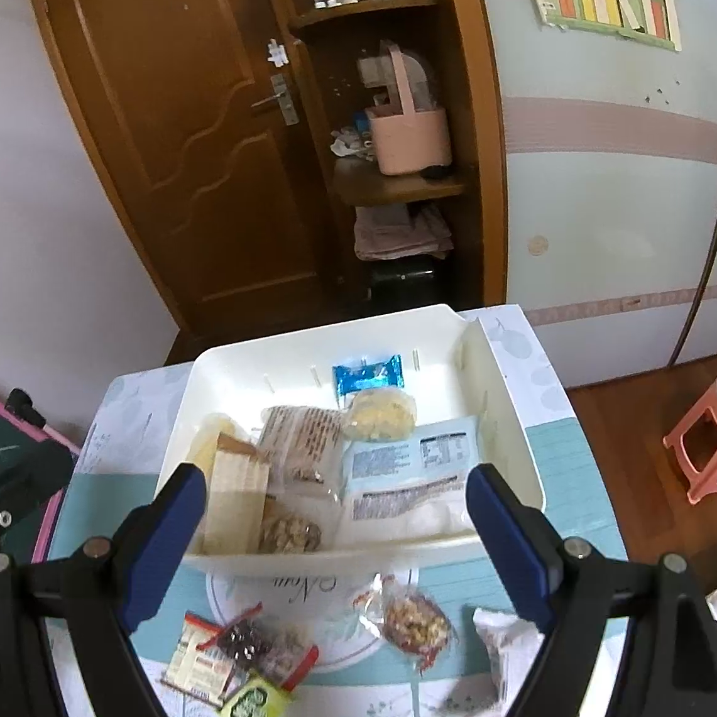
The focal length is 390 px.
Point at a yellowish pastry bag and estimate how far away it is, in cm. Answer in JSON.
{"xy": [379, 415], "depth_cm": 34.9}
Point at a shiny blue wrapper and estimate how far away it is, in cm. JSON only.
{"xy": [369, 374], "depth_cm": 42.1}
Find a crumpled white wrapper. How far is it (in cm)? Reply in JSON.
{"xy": [498, 641], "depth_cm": 19.3}
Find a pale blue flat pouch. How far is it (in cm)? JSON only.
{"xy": [410, 457], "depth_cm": 33.5}
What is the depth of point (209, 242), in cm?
144.1
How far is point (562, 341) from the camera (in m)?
0.951
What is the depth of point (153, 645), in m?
0.271
